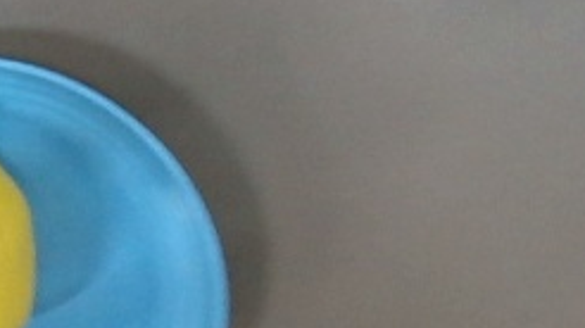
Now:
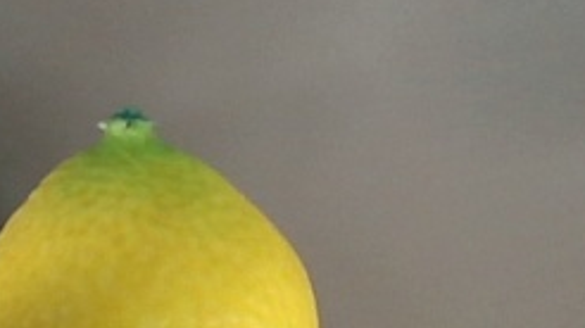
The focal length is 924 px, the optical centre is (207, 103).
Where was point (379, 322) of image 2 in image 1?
out of view
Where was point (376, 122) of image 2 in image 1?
out of view
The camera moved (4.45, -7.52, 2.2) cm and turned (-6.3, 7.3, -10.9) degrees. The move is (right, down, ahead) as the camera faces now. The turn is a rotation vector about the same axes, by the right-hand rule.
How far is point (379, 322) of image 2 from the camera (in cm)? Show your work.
In image 1: out of view, so can't triangulate
Depth ≈ 36.3 cm
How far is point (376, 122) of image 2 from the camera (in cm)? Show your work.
In image 1: out of view, so can't triangulate
Depth ≈ 33.4 cm
